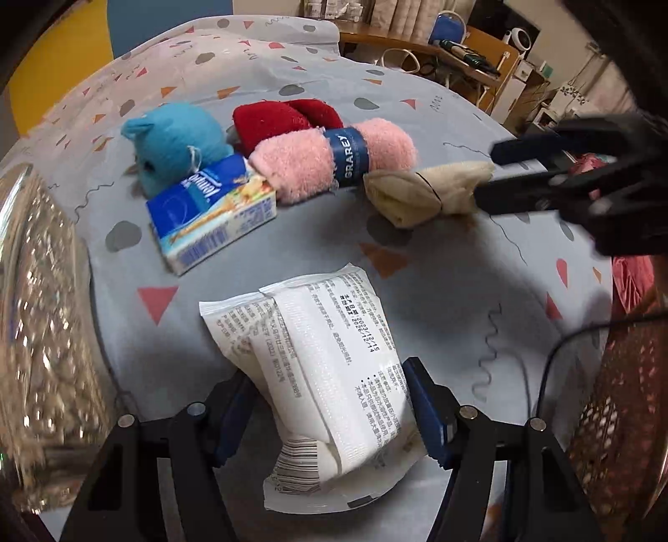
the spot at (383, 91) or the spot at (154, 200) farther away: spot at (383, 91)
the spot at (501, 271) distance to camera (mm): 171
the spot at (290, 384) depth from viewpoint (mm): 95
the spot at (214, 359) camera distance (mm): 120
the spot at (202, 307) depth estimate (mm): 123
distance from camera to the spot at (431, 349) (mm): 138
